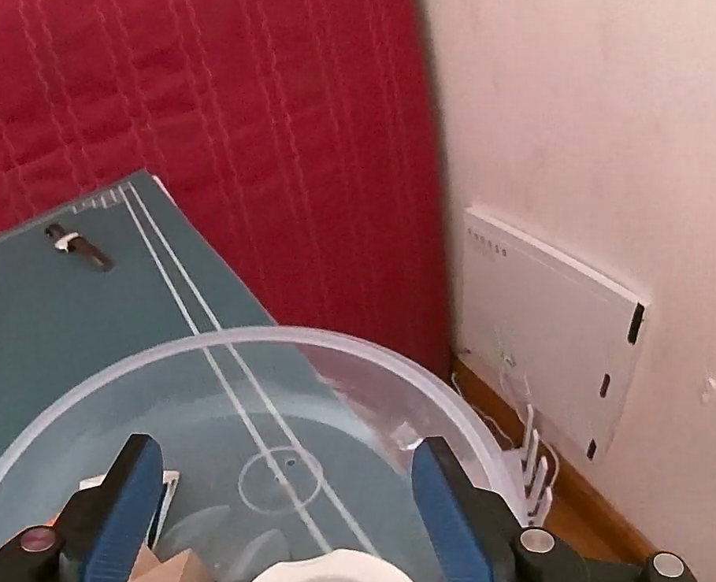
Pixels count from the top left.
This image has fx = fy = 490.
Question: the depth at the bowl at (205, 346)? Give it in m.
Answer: 0.235 meters, roughly.

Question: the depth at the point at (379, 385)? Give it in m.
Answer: 0.213 meters, roughly.

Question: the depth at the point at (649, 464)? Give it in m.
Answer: 0.648 meters, roughly.

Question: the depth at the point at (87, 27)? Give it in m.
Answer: 0.497 meters, roughly.

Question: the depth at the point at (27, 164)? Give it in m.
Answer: 0.529 meters, roughly.

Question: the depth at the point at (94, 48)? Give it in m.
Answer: 0.516 meters, roughly.

